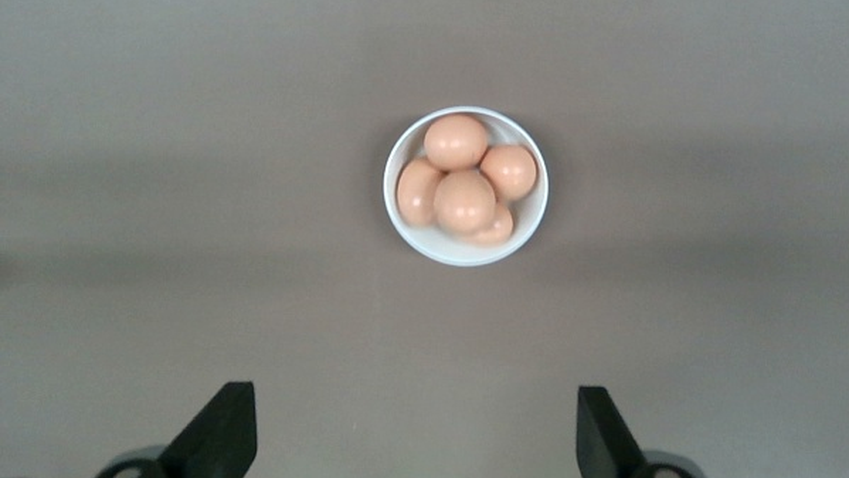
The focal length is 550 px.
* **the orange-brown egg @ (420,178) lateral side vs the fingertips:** left
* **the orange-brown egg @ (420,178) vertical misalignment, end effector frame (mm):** up 47
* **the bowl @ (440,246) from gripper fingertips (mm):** 256
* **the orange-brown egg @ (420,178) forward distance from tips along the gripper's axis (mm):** 242
